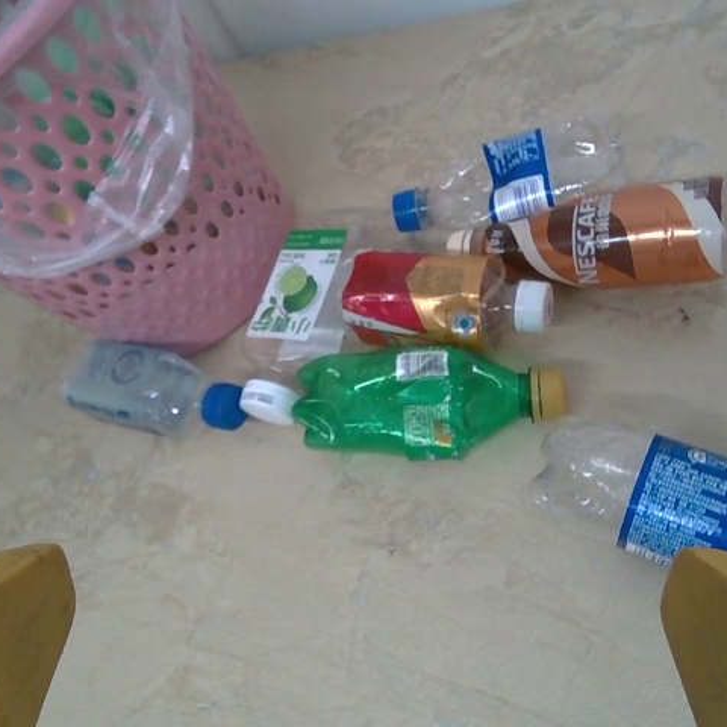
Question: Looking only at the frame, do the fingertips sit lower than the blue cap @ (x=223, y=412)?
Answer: Yes

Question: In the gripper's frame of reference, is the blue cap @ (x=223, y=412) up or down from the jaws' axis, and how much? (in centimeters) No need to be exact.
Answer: Down: 14 centimeters

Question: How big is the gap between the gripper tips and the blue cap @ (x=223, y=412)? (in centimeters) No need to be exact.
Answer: 32 centimeters

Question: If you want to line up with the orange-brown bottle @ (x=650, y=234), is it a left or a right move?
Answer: Right

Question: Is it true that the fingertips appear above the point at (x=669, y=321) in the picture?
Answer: No

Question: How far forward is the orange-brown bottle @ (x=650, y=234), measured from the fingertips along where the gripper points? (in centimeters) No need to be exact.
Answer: 25 centimeters

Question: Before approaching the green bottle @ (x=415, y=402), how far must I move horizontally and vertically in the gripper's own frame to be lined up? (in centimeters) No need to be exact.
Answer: Right: 3 centimeters, down: 11 centimeters

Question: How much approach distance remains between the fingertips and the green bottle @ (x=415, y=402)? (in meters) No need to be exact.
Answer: 0.24 meters

